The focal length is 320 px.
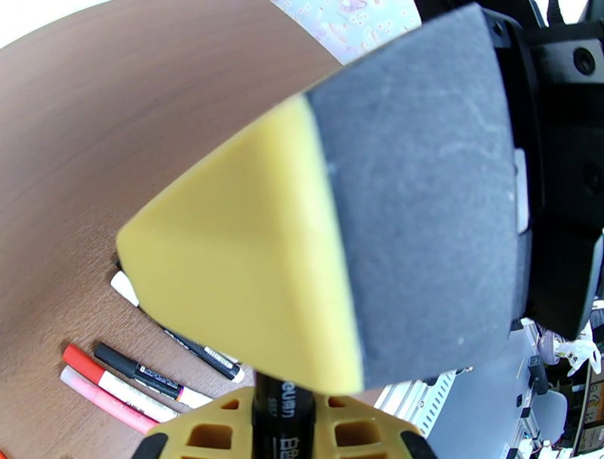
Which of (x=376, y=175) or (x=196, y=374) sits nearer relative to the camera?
(x=376, y=175)

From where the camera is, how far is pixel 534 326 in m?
0.636

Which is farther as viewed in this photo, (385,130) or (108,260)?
(108,260)

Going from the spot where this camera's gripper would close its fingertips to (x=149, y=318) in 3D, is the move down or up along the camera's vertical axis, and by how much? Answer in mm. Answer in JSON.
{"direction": "down", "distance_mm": 21}

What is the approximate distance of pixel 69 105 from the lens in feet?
0.877

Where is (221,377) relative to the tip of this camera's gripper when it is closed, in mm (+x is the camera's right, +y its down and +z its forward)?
(-62, 77, 175)

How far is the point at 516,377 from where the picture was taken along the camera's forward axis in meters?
0.522

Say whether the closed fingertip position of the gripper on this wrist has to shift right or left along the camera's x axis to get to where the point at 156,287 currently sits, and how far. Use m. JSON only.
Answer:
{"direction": "left", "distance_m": 0.021}

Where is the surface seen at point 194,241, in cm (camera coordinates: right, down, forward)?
(-1.1, 0.0, 3.5)

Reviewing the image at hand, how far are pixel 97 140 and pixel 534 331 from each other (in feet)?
3.310

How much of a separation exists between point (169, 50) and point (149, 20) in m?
0.089

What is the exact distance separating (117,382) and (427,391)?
38.7 cm

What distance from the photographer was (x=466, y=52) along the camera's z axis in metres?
0.029

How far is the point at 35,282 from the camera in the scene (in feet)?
0.683

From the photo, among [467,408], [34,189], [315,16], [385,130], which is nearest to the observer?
[385,130]

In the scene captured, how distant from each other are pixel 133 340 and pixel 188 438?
0.706 ft

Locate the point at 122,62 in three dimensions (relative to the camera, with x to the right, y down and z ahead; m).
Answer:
(-0.212, -0.227, 0.316)

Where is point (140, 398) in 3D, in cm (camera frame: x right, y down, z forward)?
(-12.0, 12.9, 21.4)

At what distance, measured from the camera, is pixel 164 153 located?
31.0 cm

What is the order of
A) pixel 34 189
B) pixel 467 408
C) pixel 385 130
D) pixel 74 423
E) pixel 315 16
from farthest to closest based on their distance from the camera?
1. pixel 315 16
2. pixel 467 408
3. pixel 34 189
4. pixel 74 423
5. pixel 385 130

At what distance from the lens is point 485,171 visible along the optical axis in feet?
0.109

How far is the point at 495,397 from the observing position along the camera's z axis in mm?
458

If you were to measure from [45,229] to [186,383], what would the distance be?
19.2cm

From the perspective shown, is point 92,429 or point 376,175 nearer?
point 376,175

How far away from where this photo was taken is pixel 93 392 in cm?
19.7

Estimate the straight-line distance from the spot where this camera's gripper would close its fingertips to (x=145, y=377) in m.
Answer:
0.189

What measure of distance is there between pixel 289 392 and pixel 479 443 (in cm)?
59.5
